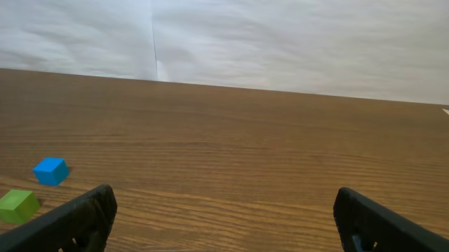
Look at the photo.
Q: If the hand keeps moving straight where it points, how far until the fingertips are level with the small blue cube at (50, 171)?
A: Roughly 16.4 centimeters.
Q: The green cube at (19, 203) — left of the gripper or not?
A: yes
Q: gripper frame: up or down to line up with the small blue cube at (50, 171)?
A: Shift down.
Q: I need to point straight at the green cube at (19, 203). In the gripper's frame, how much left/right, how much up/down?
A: It's 23.1 centimeters left and 12.2 centimeters down.
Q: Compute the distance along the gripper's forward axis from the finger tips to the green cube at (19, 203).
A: It's 10.8 centimeters.
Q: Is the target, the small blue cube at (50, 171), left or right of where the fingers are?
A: It's left for the small blue cube at (50, 171).
